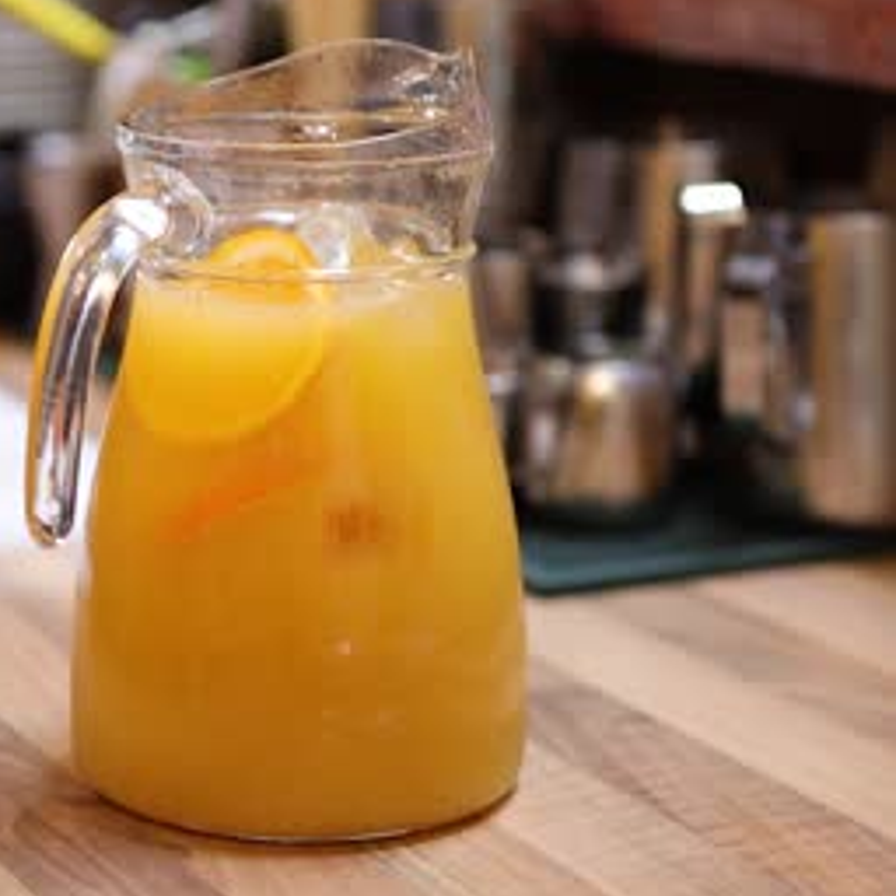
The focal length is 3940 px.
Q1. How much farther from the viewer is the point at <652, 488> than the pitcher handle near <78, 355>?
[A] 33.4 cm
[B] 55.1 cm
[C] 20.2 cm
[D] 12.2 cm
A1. A

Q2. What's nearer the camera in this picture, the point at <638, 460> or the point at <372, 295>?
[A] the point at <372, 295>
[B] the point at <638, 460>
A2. A

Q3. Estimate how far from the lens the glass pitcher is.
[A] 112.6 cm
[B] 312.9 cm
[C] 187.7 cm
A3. A

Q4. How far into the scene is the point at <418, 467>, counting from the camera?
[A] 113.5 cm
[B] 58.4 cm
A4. A

